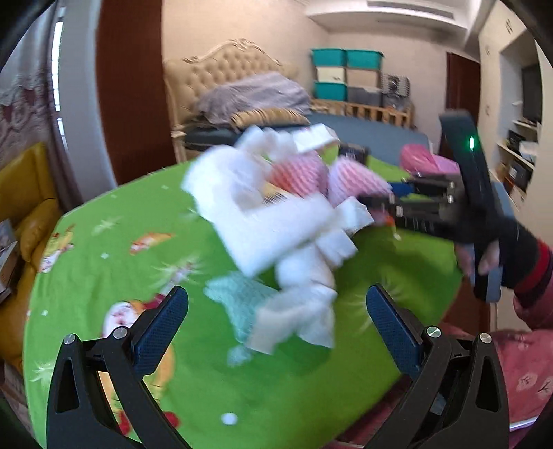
Checking point (134, 235) against point (151, 314), the one with less depth is point (151, 314).
Checking point (113, 296) against point (337, 120), the one with less depth is point (113, 296).
Checking point (283, 45) against point (306, 73), the one with less depth is point (283, 45).
From the look of it, point (278, 192) is 9.7 inches from the camera.
